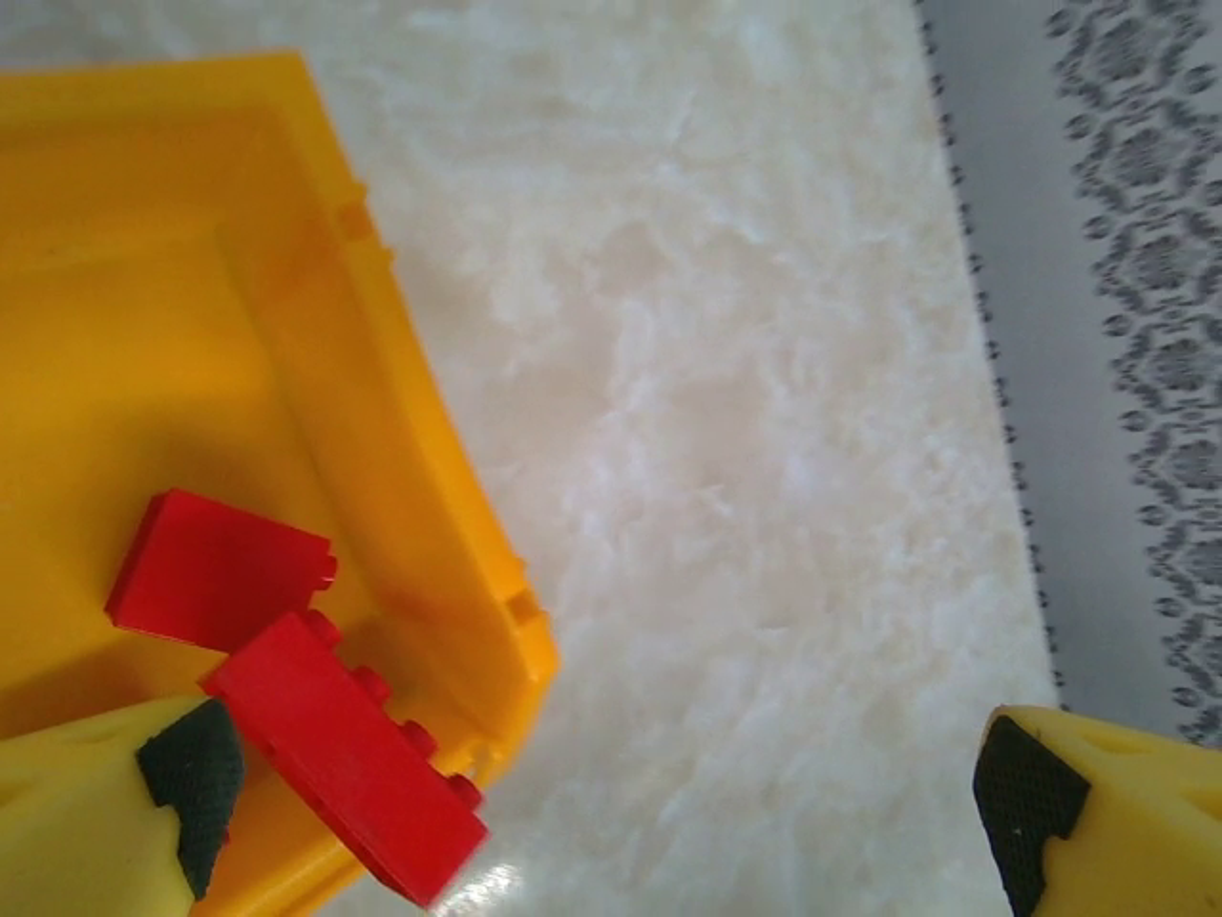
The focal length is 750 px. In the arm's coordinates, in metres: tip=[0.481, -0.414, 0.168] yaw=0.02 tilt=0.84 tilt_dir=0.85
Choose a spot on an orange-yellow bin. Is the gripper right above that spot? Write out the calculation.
Orange-yellow bin: pixel (382, 421)
Where the gripper would land: (372, 664)
Error right in the image ~ 0.001 m
Error up in the image ~ 0.052 m
Image right, in the arm's axes = (cos(yaw), sin(yaw)) = (cos(0.02), sin(0.02)) = (1.000, 0.020)
Image up, in the arm's axes = (-sin(yaw), cos(yaw)) = (-0.020, 1.000)
Move = error right * image right + error up * image up = 0.001 * (1.000, 0.020) + 0.052 * (-0.020, 1.000) = (0.000, 0.052) m
New position = tip + move = (0.481, -0.414) + (0.000, 0.052) = (0.481, -0.362) m
Distance to move = sqrt(0.000**2 + 0.052**2) = 0.052 m
Lined up (within 0.02 m)? 0.052 >= 0.02, so no
